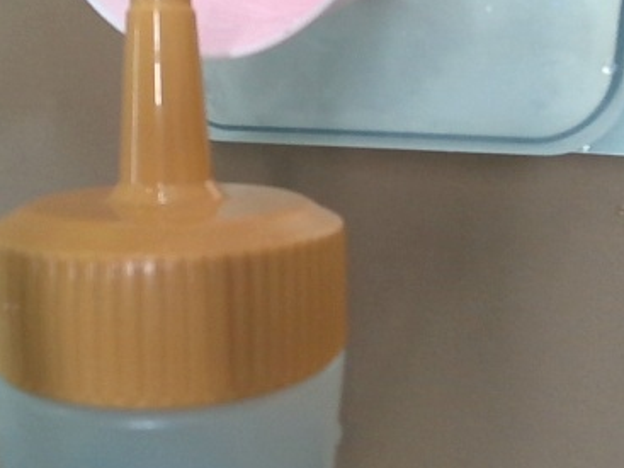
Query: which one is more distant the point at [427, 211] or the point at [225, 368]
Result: The point at [427, 211]
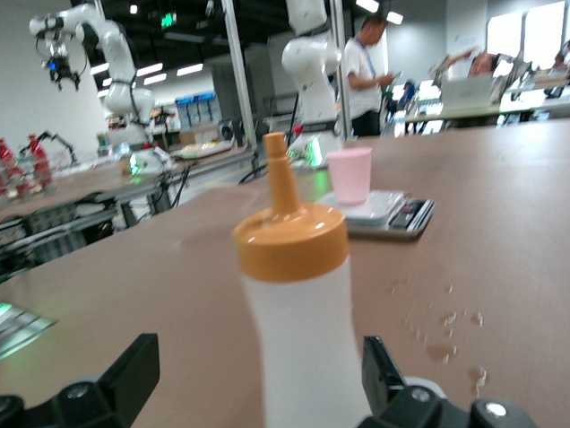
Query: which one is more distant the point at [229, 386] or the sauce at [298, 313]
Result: The point at [229, 386]
